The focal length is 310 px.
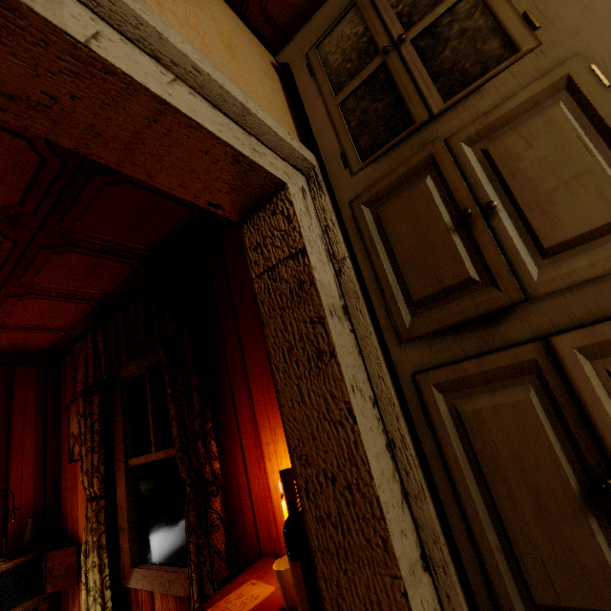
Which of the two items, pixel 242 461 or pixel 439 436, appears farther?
pixel 242 461

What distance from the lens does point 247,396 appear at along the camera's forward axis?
185cm

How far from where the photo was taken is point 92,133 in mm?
632

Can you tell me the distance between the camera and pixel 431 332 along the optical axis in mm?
781

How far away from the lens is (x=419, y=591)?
64cm

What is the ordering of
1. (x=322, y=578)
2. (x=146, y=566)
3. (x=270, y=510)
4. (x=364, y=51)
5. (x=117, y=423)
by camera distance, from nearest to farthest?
(x=322, y=578) < (x=364, y=51) < (x=270, y=510) < (x=146, y=566) < (x=117, y=423)

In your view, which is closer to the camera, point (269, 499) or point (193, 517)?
point (269, 499)

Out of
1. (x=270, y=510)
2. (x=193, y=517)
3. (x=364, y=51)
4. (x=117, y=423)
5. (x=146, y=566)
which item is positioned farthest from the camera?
(x=117, y=423)

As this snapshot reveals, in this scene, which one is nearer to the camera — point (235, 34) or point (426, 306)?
point (426, 306)

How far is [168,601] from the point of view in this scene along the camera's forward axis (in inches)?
81.1

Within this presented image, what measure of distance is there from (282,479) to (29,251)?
7.37ft

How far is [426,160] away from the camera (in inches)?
32.5

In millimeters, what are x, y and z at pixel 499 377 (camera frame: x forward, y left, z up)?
(699, -445, -165)

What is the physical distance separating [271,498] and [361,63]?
2.00 meters

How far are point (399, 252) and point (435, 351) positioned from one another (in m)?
0.28

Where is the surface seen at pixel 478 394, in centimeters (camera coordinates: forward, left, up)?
(72, -41, -21)

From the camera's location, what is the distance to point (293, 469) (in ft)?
2.59

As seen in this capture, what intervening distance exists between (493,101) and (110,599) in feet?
11.9

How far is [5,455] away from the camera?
3176 millimetres

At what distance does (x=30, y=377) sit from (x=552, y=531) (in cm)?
476

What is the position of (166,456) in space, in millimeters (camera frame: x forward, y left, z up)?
(2271, 1033, -1125)

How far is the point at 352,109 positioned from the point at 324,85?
180 mm

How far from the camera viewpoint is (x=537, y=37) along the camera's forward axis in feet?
2.39
